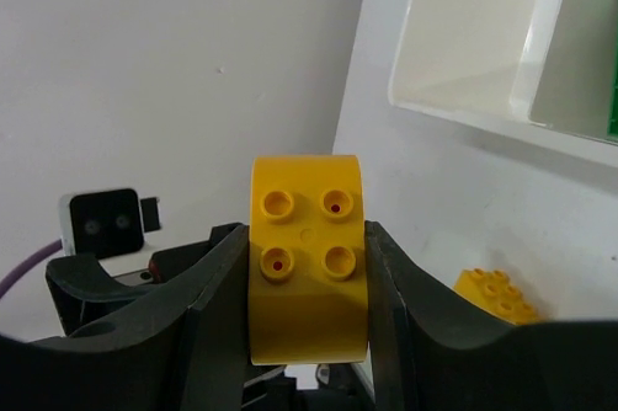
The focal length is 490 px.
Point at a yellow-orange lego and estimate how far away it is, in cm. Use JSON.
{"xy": [308, 275], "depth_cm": 12.4}
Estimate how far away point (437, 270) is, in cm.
40.4
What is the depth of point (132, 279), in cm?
27.0
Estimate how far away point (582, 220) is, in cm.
27.5
